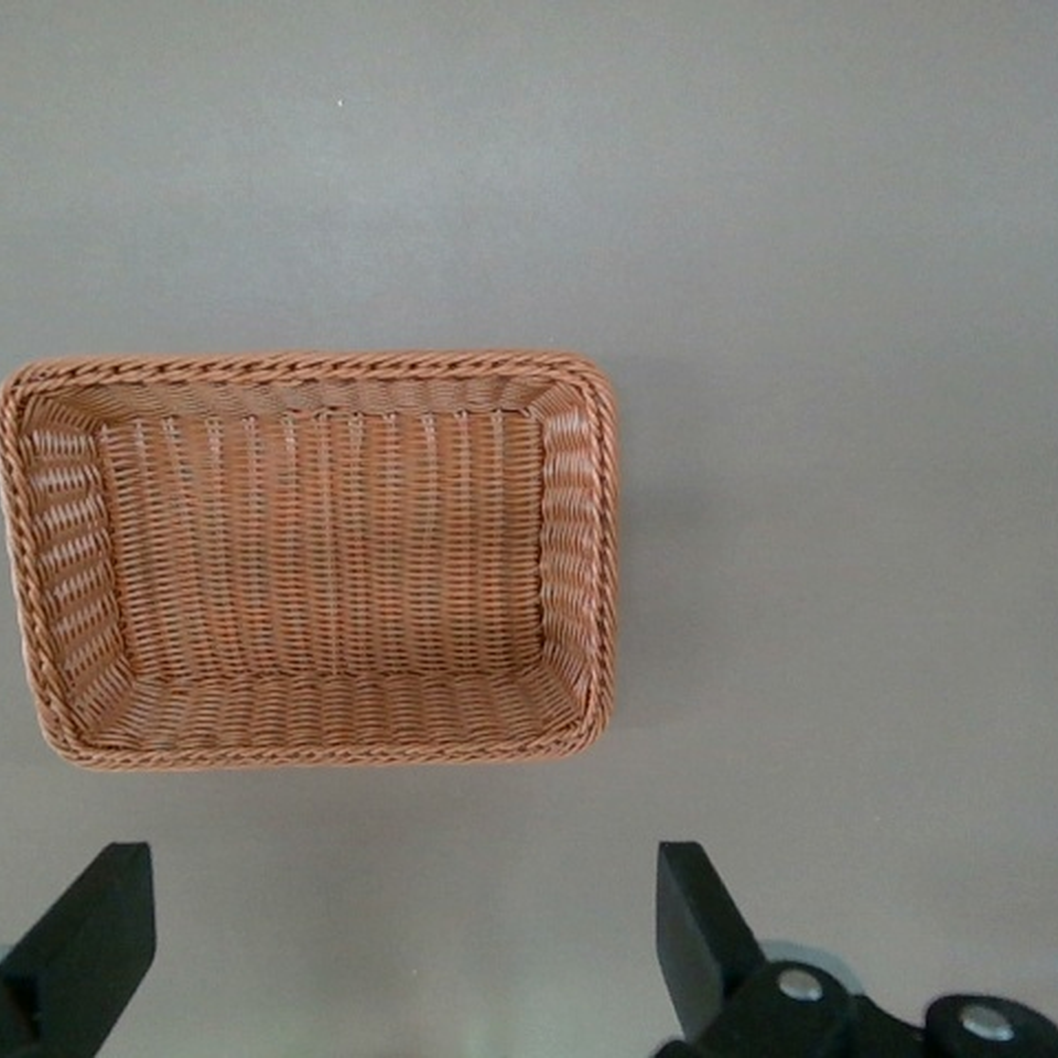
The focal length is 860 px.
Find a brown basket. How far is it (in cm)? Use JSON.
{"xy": [289, 556], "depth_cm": 54.4}
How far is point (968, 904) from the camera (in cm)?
63.9
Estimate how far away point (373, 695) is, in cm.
55.2
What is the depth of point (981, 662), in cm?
59.0
